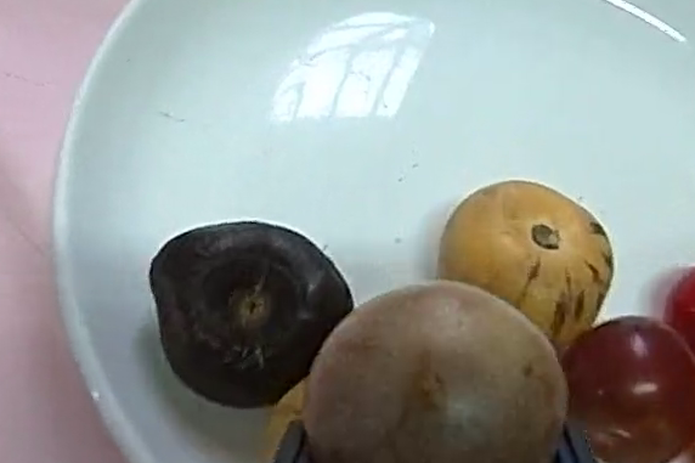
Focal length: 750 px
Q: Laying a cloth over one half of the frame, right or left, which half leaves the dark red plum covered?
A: Right
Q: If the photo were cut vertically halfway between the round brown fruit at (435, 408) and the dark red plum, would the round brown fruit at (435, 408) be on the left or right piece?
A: Left
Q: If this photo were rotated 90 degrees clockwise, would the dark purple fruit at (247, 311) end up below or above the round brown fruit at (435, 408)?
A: Above
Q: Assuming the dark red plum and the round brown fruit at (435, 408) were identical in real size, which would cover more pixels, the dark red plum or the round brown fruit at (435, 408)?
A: The round brown fruit
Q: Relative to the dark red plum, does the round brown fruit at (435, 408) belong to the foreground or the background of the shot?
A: The foreground
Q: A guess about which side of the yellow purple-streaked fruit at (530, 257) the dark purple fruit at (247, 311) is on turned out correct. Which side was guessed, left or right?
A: Left
